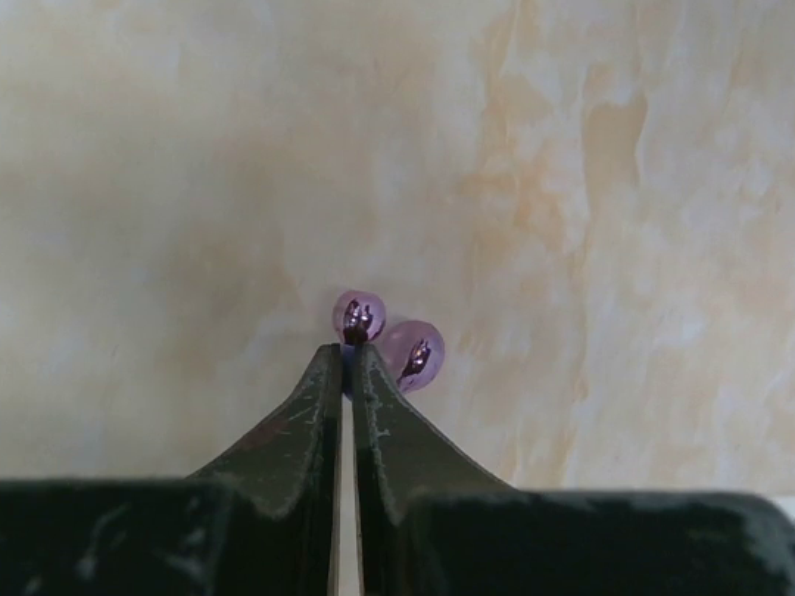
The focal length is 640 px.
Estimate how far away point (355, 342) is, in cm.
15.4
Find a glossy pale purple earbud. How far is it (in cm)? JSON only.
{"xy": [411, 342], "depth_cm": 16.7}
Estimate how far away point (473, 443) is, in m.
0.191
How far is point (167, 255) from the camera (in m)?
0.142
